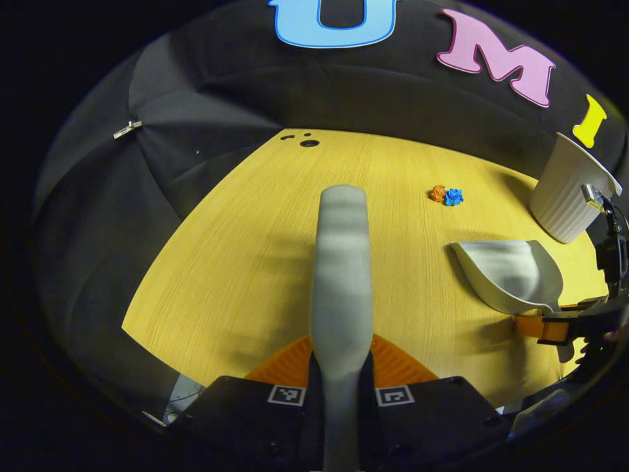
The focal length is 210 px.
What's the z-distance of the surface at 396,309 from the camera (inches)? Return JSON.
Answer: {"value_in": 8.8}
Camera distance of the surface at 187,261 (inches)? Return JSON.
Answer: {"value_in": 11.4}
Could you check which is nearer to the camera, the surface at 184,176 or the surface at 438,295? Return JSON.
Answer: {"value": "surface at 438,295"}
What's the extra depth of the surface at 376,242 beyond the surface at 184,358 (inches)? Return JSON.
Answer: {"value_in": 4.4}
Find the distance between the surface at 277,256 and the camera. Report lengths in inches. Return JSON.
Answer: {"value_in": 11.4}
